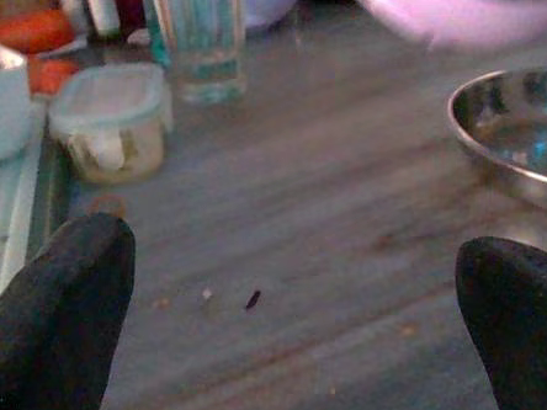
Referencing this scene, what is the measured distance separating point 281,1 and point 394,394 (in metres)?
0.469

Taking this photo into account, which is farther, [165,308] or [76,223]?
[165,308]

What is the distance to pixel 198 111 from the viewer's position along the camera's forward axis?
0.385m

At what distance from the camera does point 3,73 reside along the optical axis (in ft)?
0.842

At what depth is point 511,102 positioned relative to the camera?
315 mm

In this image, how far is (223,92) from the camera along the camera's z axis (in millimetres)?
397

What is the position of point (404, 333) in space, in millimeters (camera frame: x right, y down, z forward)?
(50, 49, 191)

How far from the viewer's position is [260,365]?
0.182m

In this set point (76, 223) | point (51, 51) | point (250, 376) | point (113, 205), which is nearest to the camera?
point (76, 223)

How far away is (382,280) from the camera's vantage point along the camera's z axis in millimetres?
217

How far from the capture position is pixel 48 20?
0.539 metres

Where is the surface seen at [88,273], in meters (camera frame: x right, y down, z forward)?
(-0.029, 0.011, 0.075)

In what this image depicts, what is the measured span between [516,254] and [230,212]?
0.191m

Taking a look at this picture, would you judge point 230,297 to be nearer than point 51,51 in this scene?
Yes

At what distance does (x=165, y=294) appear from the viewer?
0.215 meters

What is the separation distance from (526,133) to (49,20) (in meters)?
0.491

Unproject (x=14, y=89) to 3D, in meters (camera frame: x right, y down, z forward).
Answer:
(-0.141, -0.063, 0.265)

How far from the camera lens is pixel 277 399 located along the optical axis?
0.170 m

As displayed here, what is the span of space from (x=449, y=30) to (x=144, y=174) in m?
0.186

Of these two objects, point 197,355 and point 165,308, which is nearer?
point 197,355

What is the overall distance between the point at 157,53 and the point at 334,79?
0.179 meters

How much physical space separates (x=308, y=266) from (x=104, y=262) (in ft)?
0.499

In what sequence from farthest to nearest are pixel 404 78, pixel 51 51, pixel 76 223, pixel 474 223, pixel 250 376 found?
pixel 51 51 > pixel 404 78 > pixel 474 223 > pixel 250 376 > pixel 76 223
